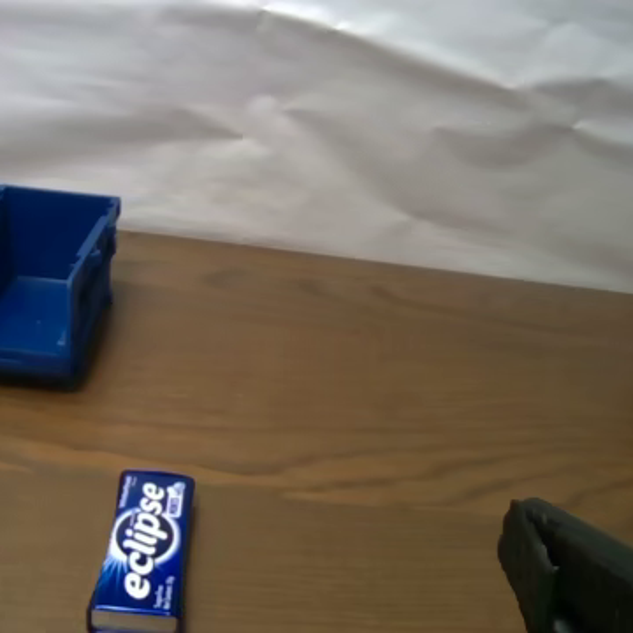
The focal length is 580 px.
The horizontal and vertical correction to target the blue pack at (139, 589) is 44 mm to the left and 140 mm down.
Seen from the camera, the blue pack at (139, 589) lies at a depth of 242 mm.
